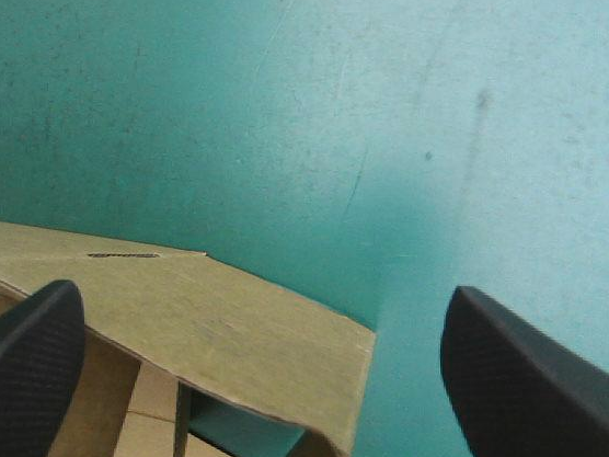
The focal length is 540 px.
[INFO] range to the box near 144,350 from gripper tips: 3.0 cm
